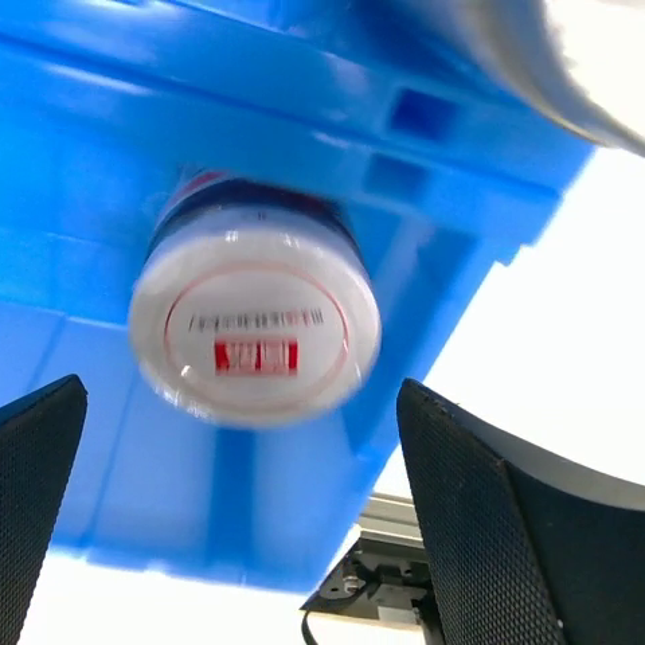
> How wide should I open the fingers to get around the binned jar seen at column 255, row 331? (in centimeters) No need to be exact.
About 6 cm across.
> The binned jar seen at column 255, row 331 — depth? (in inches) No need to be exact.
About 5 in from the camera.
